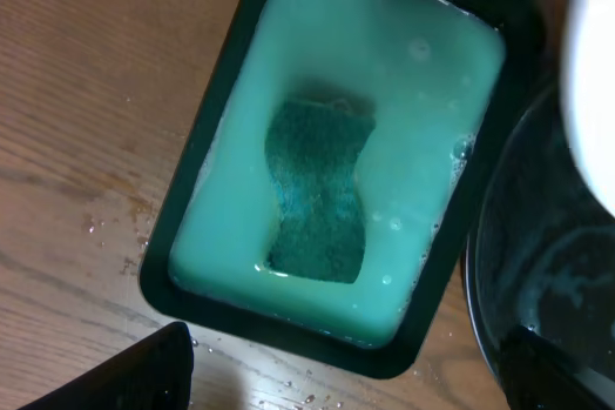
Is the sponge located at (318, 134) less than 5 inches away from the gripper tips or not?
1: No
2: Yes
1
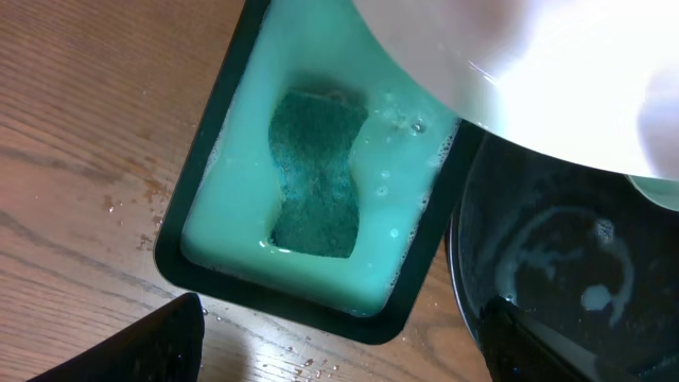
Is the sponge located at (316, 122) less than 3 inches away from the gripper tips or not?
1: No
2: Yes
1
